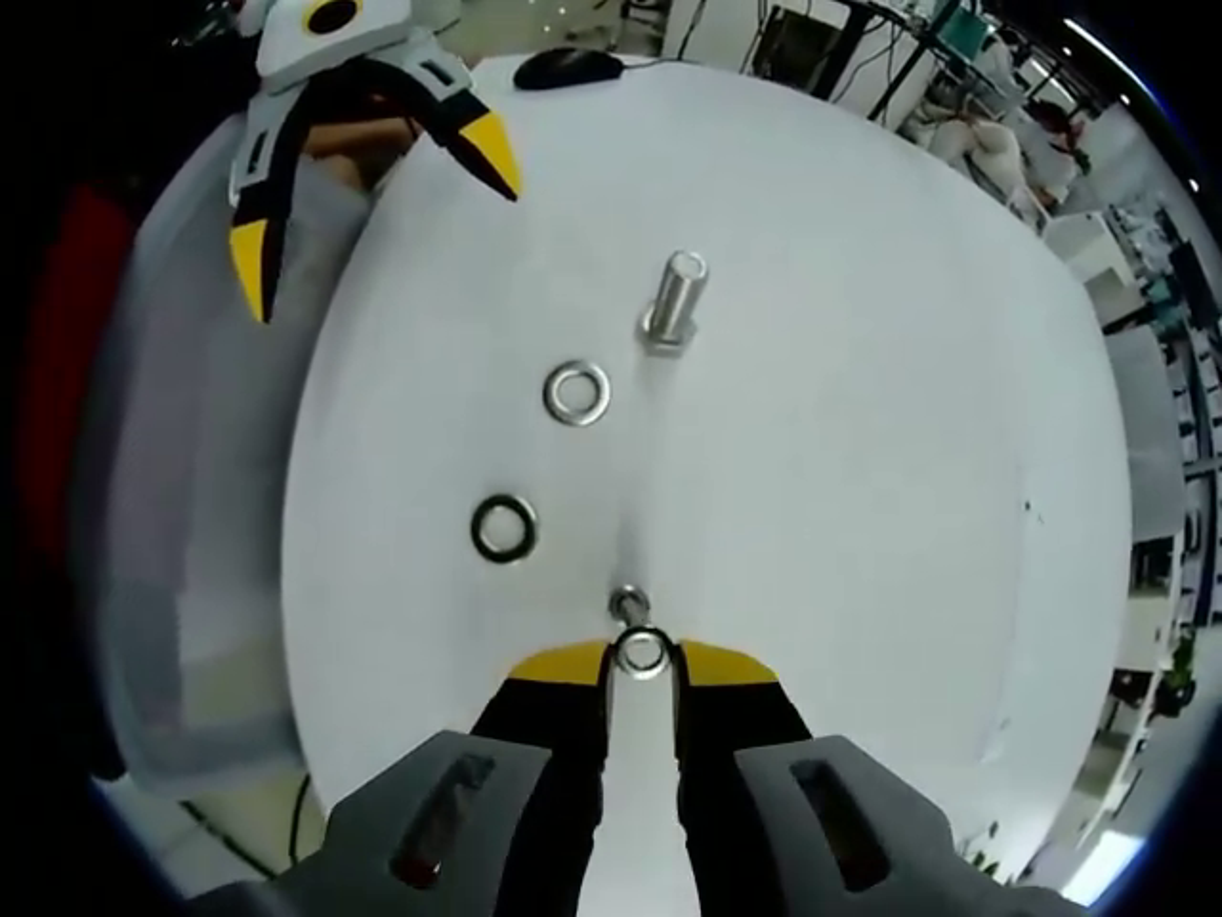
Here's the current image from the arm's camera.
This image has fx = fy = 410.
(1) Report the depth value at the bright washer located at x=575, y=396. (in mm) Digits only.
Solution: 215
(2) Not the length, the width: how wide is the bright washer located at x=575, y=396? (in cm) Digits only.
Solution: 3.6
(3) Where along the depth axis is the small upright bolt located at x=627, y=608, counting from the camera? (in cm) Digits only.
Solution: 19.5
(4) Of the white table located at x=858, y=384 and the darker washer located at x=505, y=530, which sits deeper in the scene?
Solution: white table
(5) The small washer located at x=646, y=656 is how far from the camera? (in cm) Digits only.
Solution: 12.6
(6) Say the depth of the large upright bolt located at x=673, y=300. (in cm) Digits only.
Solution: 17.9
